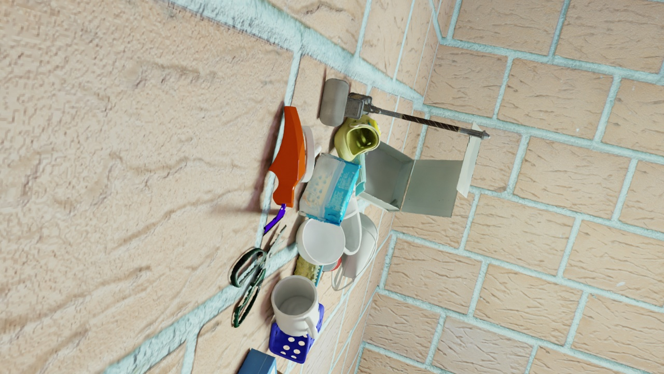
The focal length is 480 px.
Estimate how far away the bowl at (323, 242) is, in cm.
99.6
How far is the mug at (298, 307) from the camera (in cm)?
95.0
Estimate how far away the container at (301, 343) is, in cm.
104.5
